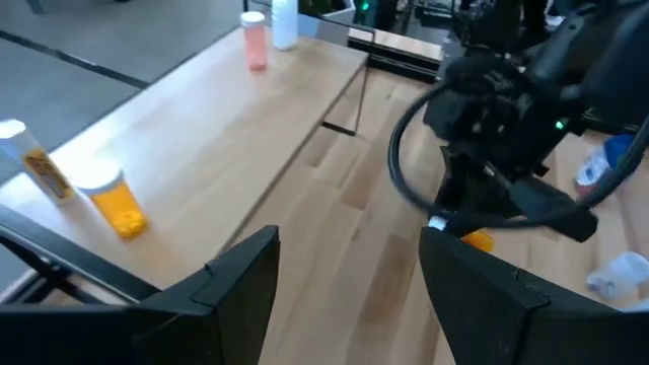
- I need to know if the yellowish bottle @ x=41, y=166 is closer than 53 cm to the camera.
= yes
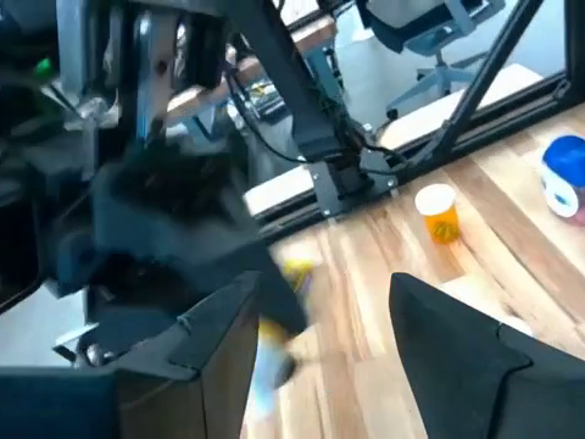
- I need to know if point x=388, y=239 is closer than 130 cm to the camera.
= yes
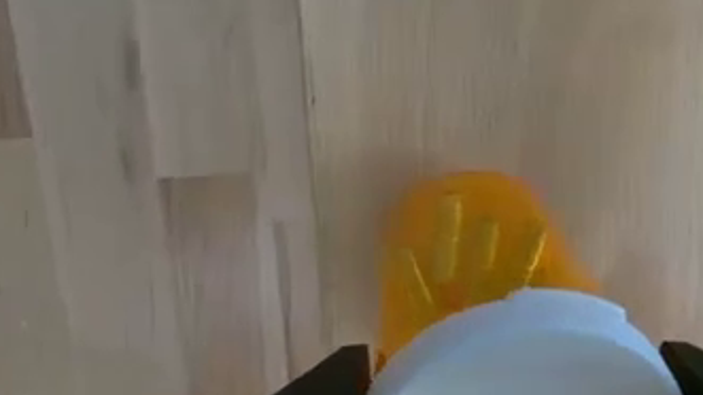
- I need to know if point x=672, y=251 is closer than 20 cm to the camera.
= yes
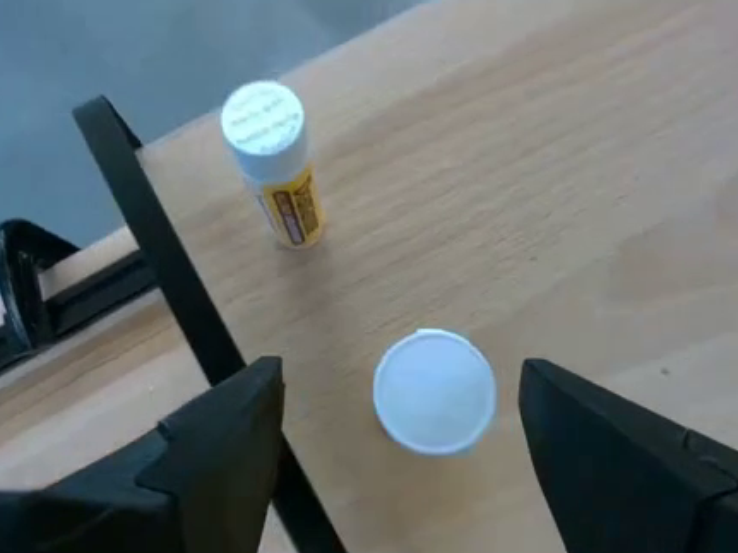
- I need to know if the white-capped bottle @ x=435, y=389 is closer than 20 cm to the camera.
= yes
